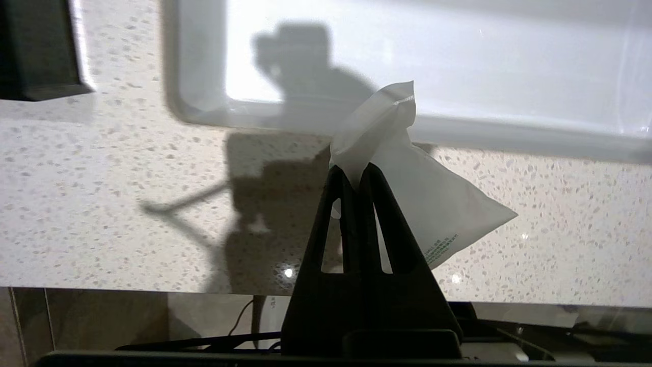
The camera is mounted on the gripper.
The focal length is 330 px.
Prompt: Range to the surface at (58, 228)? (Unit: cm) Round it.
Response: 23 cm.

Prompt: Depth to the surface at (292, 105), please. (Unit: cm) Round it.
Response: 24 cm.

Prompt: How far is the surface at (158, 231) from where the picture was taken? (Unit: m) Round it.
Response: 0.24 m.

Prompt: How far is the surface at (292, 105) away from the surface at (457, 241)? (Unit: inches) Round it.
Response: 6 in.

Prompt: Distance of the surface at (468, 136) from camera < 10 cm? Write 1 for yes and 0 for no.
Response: 0

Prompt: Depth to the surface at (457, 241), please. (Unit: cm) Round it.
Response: 14 cm.

